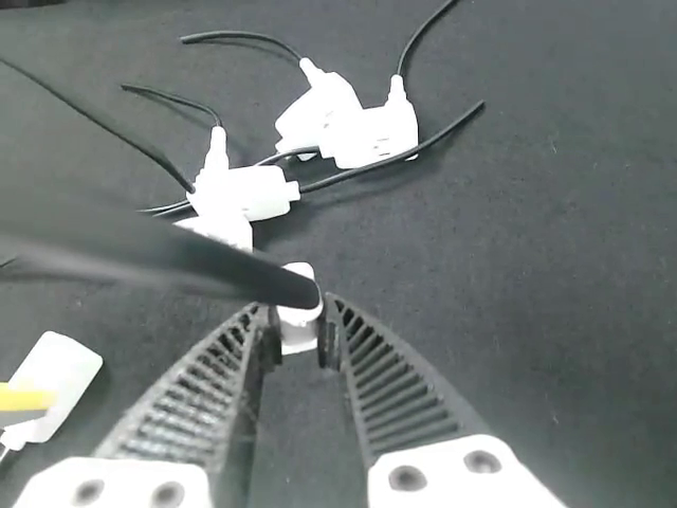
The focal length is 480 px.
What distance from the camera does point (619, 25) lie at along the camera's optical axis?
0.300m

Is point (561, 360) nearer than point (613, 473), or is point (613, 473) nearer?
point (613, 473)

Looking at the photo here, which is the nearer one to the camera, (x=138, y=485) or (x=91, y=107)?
(x=138, y=485)

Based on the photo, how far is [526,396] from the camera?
211 millimetres

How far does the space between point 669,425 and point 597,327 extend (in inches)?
1.85

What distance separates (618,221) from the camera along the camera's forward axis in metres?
0.241

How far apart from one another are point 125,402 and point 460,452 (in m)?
0.214

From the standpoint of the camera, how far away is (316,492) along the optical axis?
209 millimetres

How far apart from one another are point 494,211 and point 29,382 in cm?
24.7

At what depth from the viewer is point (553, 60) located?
29.7 centimetres

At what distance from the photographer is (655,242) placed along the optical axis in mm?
233

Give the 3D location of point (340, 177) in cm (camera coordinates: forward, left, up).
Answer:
(27.9, -0.5, 4.0)

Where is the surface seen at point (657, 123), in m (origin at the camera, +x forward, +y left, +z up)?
(0.264, -0.178, 0.067)

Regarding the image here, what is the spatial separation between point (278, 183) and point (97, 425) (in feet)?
0.506

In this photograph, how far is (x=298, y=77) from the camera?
0.332m

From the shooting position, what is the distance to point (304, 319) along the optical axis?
127 mm

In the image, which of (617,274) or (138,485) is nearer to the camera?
(138,485)

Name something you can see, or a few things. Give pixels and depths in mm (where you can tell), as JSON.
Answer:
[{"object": "black cord", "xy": [160, 258]}, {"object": "plug", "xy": [300, 331], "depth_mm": 129}]
